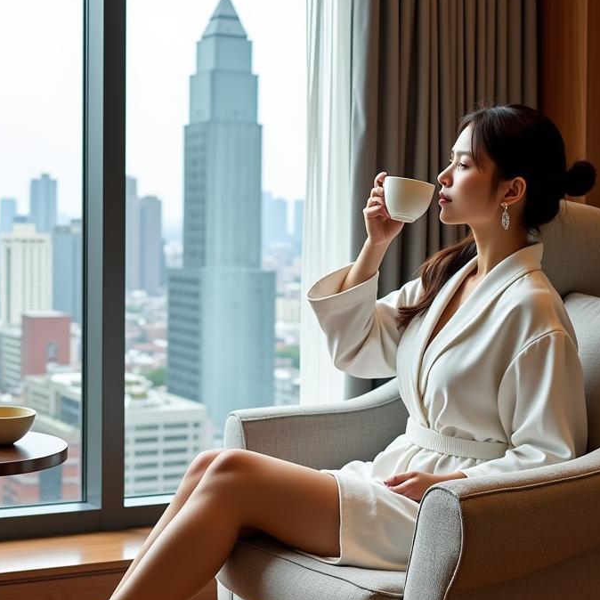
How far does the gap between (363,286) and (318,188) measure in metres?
0.76

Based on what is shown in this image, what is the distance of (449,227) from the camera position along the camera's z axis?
350cm

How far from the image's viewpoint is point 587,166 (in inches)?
100

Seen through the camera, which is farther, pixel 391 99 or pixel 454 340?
pixel 391 99

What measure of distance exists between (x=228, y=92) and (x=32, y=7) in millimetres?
639

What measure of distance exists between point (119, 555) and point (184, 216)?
1.06 meters

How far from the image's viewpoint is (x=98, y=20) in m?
3.34

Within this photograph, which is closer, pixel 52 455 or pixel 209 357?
pixel 52 455

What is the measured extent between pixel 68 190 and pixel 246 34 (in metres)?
0.75

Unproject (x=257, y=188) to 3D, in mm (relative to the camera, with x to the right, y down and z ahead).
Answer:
(-133, -350, 3685)

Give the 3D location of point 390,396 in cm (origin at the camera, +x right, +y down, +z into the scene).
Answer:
(22, 24, 289)

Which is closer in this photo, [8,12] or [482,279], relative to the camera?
[482,279]

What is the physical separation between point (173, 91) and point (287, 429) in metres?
1.30

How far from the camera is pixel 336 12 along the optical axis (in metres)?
3.44

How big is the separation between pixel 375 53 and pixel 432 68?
7.9 inches

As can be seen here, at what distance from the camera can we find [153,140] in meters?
3.52

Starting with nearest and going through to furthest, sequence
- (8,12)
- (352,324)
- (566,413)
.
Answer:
(566,413)
(352,324)
(8,12)

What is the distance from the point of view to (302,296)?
3.54 meters

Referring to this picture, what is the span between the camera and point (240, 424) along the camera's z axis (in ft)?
8.80

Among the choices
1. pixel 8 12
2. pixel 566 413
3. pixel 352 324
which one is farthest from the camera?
pixel 8 12

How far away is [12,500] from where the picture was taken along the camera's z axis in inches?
132

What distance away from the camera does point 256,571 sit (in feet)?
7.64

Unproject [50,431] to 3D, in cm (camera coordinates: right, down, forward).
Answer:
(-74, 39, 341)
